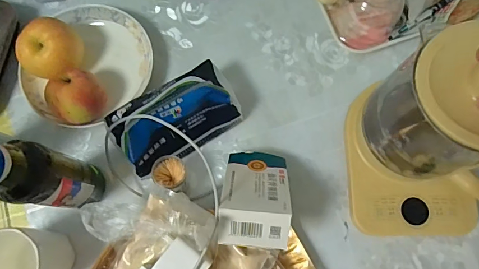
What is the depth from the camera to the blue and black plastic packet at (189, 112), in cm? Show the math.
Edges: (119, 147), (231, 87)
True span parallel to the image plane ~ 17.9 cm
Span in the image = sqrt((231 - 119)**2 + (147 - 87)**2) = 127 px
Focal length ~ 360 px
Distance = focal length * true span / span in the image = 360 * 17.9 / 127 = 50.7 cm
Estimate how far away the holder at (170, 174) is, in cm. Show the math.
Edges: (175, 156), (175, 192)
True span parallel to the image plane ~ 5.0 cm
Span in the image = 192 - 156 = 36 px
Distance = focal length * true span / span in the image = 360 * 5.0 / 36 = 50.0 cm
